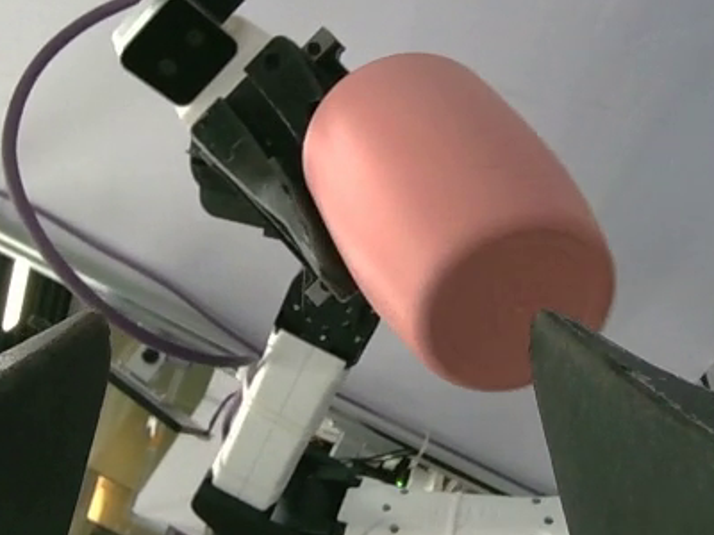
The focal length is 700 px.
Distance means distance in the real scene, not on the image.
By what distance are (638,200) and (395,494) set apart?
38.1cm

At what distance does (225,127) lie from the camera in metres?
0.29

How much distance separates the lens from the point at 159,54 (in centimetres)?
30.3

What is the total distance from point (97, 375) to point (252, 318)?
0.74 m

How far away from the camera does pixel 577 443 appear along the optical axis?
0.12 metres

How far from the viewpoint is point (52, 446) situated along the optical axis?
0.385ft

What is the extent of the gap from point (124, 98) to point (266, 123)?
55.2cm

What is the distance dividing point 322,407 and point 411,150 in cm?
31.9

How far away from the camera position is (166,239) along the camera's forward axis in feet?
2.79

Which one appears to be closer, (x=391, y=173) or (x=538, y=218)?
(x=538, y=218)

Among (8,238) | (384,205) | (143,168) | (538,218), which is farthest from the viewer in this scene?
(8,238)

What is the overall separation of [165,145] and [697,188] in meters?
0.56

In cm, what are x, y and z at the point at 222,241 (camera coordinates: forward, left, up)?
(83.1, 16.1, 3.1)

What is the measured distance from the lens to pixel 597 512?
116 millimetres

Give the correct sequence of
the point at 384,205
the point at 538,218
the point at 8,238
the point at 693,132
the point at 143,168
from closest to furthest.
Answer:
the point at 538,218, the point at 384,205, the point at 693,132, the point at 143,168, the point at 8,238

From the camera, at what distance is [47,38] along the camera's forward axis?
0.76 metres

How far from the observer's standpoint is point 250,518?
1.737 feet

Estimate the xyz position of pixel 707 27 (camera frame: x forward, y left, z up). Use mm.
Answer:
(615, -312, 214)

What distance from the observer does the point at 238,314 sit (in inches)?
34.54

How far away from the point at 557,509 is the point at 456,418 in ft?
1.14

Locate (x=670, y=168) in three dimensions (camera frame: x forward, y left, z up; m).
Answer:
(0.682, -0.305, 0.097)

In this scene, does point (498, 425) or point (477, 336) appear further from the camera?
point (498, 425)
